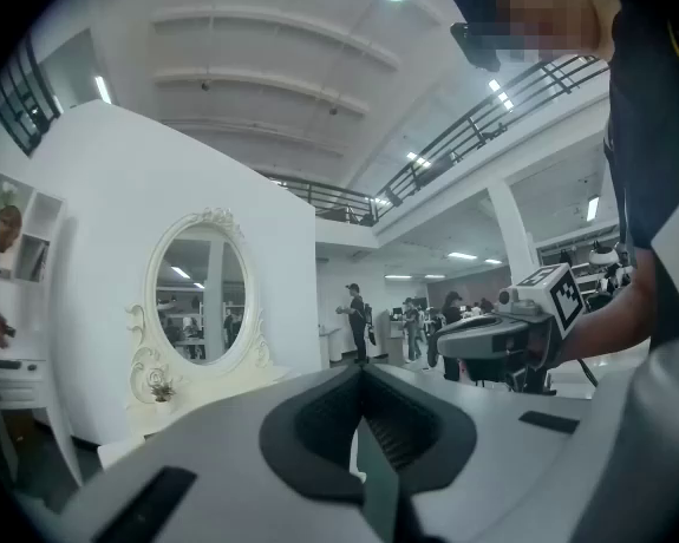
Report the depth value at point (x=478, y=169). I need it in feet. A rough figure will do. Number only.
6
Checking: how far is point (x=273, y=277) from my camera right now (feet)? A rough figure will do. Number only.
4
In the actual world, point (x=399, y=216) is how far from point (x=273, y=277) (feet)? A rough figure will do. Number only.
9
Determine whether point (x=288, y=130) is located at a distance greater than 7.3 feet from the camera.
yes
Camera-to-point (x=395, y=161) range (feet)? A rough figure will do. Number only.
14
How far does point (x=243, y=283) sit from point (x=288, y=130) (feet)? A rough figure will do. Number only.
17
